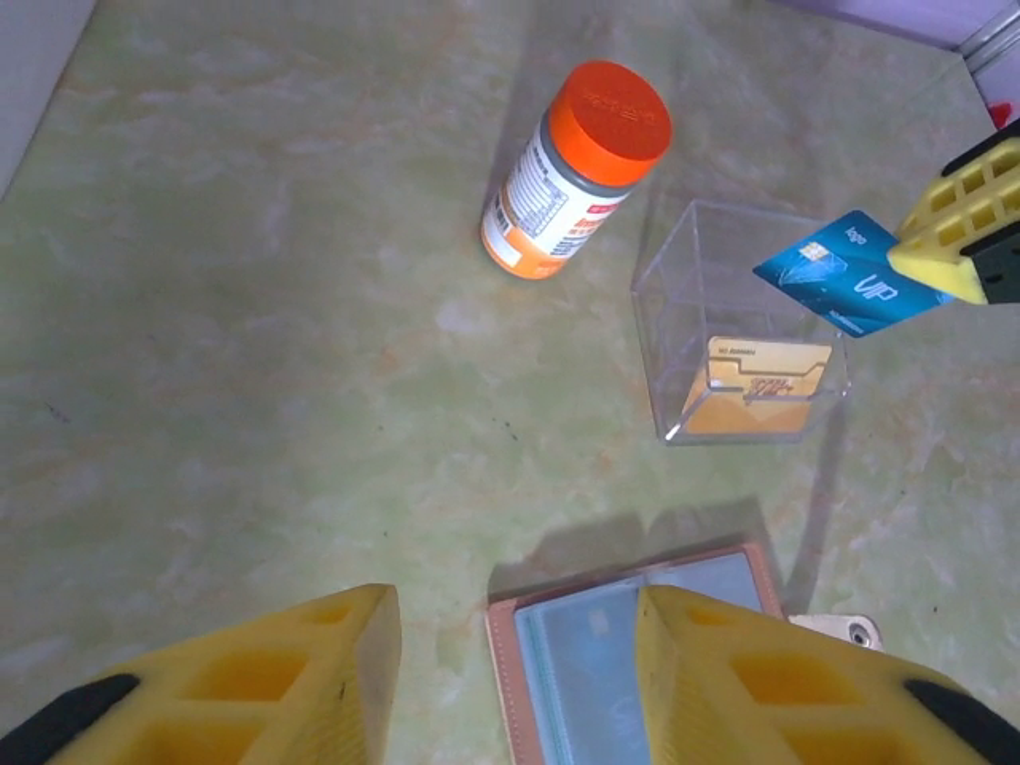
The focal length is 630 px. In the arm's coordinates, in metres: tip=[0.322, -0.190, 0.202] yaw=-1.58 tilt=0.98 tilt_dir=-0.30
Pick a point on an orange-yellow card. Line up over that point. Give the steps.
Orange-yellow card: at (753, 373)
Where the gripper would land: (339, 622)
Gap right in the picture ~ 0.200 m
Gap up in the picture ~ 0.132 m
Picture right, in the arm's axes = (cos(yaw), sin(yaw)) = (cos(-1.58), sin(-1.58)) = (-0.009, -1.000)
Picture up, in the arm's axes = (-sin(yaw), cos(yaw)) = (1.000, -0.009)
Move = gap right * picture right + gap up * picture up = 0.200 * (-0.009, -1.000) + 0.132 * (1.000, -0.009) = (0.130, -0.201) m
Goal = tip + move = (0.322, -0.190) + (0.130, -0.201) = (0.452, -0.391) m
Distance to move = sqrt(0.130**2 + (-0.201)**2) = 0.239 m
Lined up before moving (within 0.02 m)? 0.239 >= 0.02, so no
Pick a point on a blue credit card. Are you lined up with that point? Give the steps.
Blue credit card: at (837, 271)
Where the gripper would land: (339, 622)
Gap right in the picture ~ 0.190 m
Gap up in the picture ~ 0.152 m
Picture right, in the arm's axes = (cos(yaw), sin(yaw)) = (cos(-1.58), sin(-1.58)) = (-0.009, -1.000)
Picture up, in the arm's axes = (-sin(yaw), cos(yaw)) = (1.000, -0.009)
Move = gap right * picture right + gap up * picture up = 0.190 * (-0.009, -1.000) + 0.152 * (1.000, -0.009) = (0.150, -0.191) m
Goal = tip + move = (0.322, -0.190) + (0.150, -0.191) = (0.472, -0.381) m
Distance to move = sqrt(0.150**2 + (-0.191)**2) = 0.243 m
Lined up (within 0.02 m)? 0.243 >= 0.02, so no
